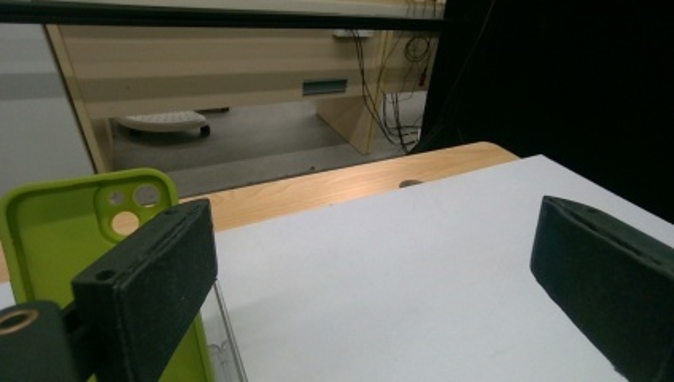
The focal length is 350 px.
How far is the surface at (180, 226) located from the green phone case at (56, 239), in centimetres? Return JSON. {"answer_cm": 14.4}
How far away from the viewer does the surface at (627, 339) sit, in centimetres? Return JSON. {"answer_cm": 6.5}
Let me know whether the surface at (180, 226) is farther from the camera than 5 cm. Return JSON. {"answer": true}
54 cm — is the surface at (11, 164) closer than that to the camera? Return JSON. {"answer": false}
